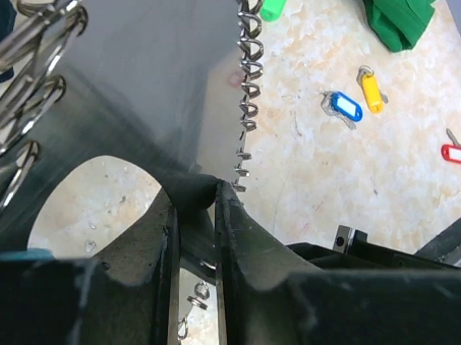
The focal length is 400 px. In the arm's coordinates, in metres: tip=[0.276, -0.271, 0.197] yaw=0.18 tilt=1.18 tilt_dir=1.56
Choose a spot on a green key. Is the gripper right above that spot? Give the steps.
Green key: pixel (275, 0)
Where the gripper would land: (200, 192)
Offset right in the image: about 0.162 m
Offset up in the image: about 0.234 m
Image right, in the arm's axes = (cos(yaw), sin(yaw)) = (cos(0.18), sin(0.18)) = (0.984, 0.179)
Image up, in the arm's axes = (-sin(yaw), cos(yaw)) = (-0.179, 0.984)
Move = offset right * image right + offset up * image up = 0.162 * (0.984, 0.179) + 0.234 * (-0.179, 0.984) = (0.118, 0.259) m
New position = tip + move = (0.276, -0.271) + (0.118, 0.259) = (0.394, -0.012) m
Distance to move = sqrt(0.118^2 + 0.259^2) = 0.285 m
Lined up (within 0.02 m)? 0.285 >= 0.02, so no
